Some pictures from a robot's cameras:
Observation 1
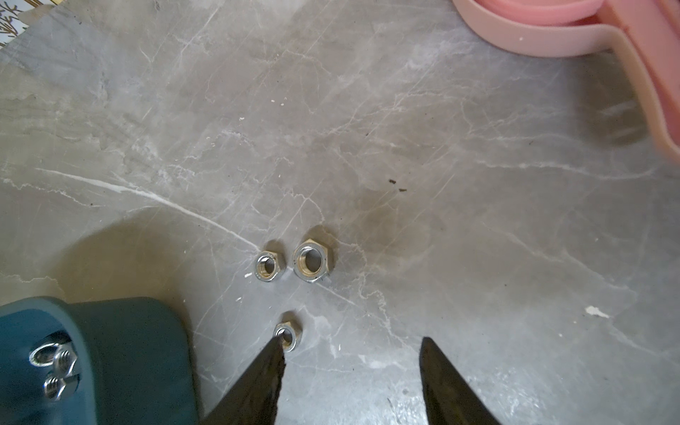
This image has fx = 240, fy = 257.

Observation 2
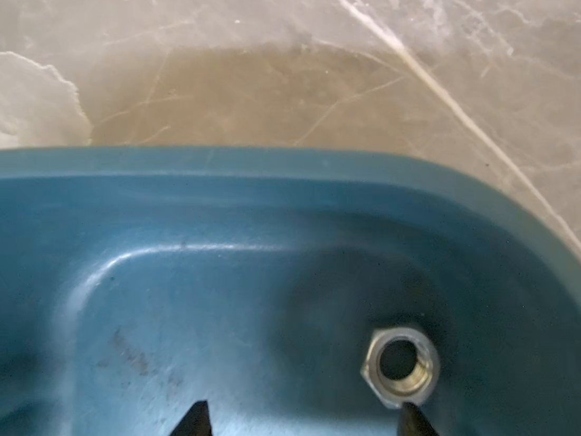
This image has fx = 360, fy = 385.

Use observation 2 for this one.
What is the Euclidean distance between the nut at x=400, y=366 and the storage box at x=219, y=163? Close to 0.094 m.
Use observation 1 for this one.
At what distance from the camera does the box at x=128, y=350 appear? Close to 0.140 m.
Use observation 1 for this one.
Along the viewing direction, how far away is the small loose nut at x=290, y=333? Roughly 0.161 m from the viewpoint.
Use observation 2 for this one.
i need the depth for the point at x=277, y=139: About 0.135 m from the camera.
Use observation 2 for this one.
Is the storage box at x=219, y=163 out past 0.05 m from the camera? yes
